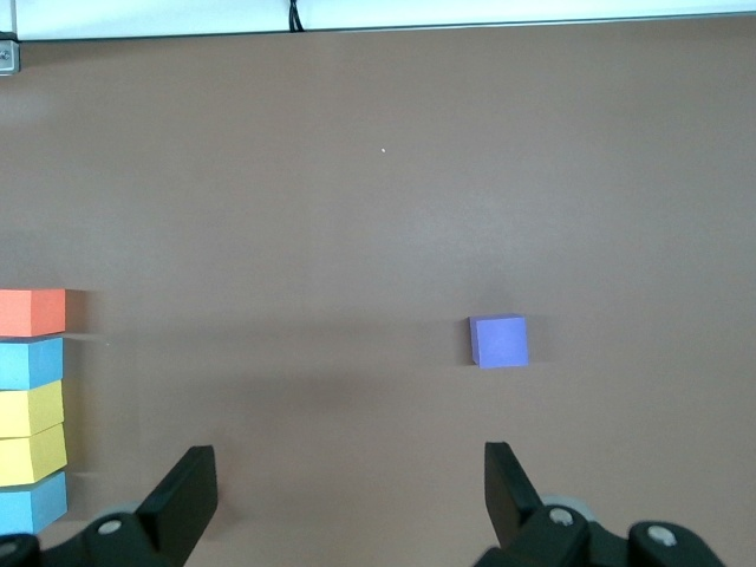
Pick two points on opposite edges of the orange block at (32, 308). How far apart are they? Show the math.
Actual span ≈ 6.0 cm
Opposite edges: (32, 289), (32, 336)
Span in pixels = 336 - 289 = 47 px
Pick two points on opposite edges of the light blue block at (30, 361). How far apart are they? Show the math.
Actual span ≈ 6.4 cm
Opposite edges: (30, 339), (32, 387)
Span in pixels = sqrt((32 - 30)^2 + (387 - 339)^2) = 48 px
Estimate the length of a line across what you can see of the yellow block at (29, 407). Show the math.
Actual span ≈ 5.9 cm
Opposite edges: (27, 391), (35, 434)
Span in pixels = sqrt((35 - 27)^2 + (434 - 391)^2) = 44 px
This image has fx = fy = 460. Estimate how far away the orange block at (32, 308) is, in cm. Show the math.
Depth = focal length * actual span / span in pixels = 460 * 6.0 / 47 = 58.7 cm
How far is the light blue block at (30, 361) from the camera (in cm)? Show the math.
Depth = focal length * actual span / span in pixels = 460 * 6.4 / 48 = 61.3 cm
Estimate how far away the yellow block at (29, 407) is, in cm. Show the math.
Depth = focal length * actual span / span in pixels = 460 * 5.9 / 44 = 61.7 cm
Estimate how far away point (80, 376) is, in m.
0.644
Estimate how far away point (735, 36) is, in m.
0.586
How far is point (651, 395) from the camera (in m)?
0.609
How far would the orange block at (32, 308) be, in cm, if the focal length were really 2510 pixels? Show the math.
Depth = focal length * actual span / span in pixels = 2510 * 6.0 / 47 = 320.4 cm
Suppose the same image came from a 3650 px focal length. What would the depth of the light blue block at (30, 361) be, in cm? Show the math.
Depth = focal length * actual span / span in pixels = 3650 * 6.4 / 48 = 486.7 cm
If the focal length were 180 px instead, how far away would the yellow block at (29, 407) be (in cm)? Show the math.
Depth = focal length * actual span / span in pixels = 180 * 5.9 / 44 = 24.1 cm
